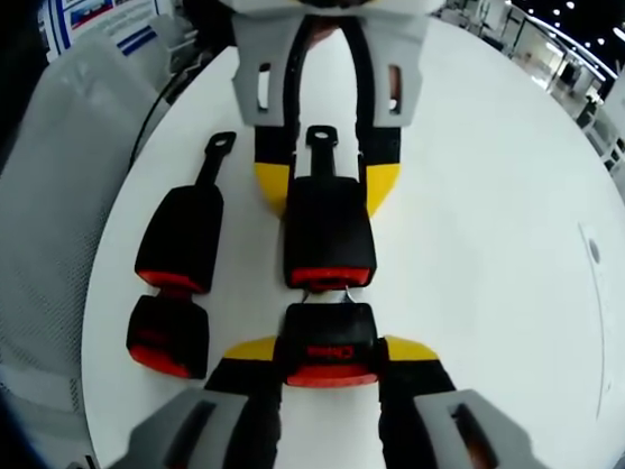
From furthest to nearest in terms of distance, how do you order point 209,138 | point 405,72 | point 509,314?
point 209,138 > point 509,314 > point 405,72

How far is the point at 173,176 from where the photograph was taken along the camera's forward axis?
0.626 feet

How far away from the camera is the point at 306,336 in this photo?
0.108 metres

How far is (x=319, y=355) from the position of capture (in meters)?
0.102

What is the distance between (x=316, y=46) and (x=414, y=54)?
381 mm

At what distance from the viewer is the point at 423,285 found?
145mm

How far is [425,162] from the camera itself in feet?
0.651

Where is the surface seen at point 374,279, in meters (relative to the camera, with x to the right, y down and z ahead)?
(0.040, 0.029, 0.147)

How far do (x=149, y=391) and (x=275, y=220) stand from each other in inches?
6.21

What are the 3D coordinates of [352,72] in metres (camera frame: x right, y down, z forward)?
(0.057, -0.237, 0.285)

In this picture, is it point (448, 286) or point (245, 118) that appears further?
point (448, 286)

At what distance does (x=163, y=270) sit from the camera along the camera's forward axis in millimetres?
116

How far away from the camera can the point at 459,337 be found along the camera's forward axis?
127 mm

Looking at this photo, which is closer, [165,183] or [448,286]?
[448,286]

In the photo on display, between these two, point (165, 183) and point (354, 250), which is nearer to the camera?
point (354, 250)

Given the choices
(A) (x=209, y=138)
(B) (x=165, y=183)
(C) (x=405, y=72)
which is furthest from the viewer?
(A) (x=209, y=138)

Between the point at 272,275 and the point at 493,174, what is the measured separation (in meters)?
0.244

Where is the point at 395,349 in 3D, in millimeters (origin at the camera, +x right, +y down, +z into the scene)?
(35, 49, 89)

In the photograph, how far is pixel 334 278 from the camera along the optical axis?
0.412 feet

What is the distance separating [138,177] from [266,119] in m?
0.177

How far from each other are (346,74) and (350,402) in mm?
369

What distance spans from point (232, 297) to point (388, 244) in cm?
11.0

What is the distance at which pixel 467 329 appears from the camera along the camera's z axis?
0.129 metres
